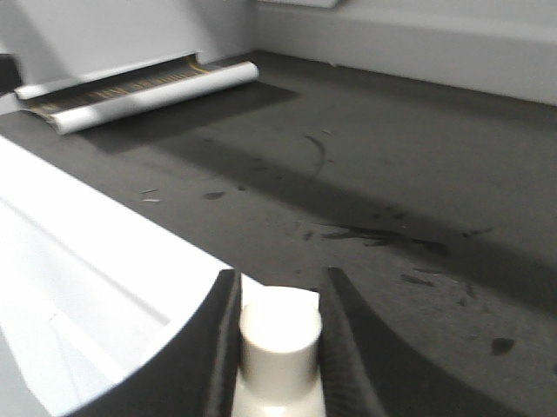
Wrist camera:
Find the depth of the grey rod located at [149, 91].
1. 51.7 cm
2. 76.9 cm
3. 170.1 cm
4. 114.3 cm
2
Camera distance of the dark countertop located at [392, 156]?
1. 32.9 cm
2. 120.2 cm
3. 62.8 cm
3
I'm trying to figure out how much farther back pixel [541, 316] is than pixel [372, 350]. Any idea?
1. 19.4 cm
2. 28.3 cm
2
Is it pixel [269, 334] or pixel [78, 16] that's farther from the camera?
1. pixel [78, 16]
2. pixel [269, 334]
1
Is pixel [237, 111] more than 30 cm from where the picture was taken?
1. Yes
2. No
1
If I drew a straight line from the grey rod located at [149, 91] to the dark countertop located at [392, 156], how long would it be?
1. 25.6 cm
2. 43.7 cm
2
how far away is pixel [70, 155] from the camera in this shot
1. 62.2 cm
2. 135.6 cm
1
